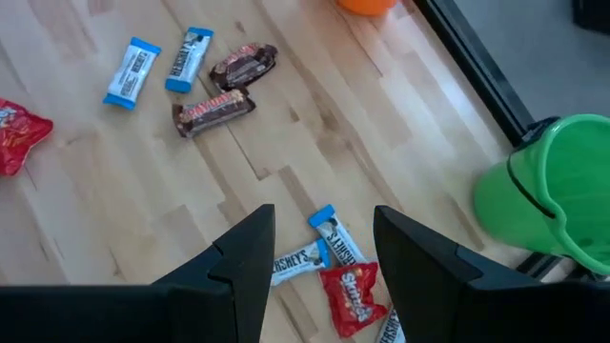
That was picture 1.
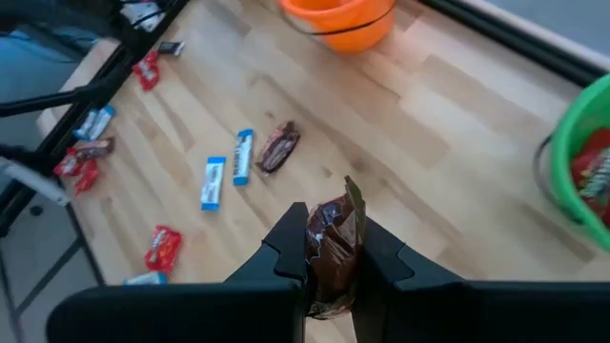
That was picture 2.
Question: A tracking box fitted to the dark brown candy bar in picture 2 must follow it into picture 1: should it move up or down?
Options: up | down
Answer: up

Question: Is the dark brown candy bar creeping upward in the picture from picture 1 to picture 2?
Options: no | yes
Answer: no

